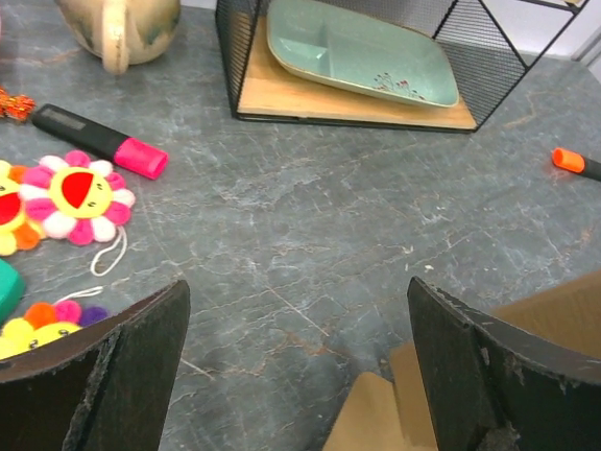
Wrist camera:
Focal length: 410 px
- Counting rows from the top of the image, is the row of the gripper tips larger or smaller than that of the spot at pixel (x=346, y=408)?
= Smaller
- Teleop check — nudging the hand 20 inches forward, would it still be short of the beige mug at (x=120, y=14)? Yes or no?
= No
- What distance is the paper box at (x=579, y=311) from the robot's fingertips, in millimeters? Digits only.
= 120
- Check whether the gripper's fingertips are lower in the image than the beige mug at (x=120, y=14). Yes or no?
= Yes
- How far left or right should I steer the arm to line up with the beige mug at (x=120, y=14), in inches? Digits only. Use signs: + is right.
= -5.4
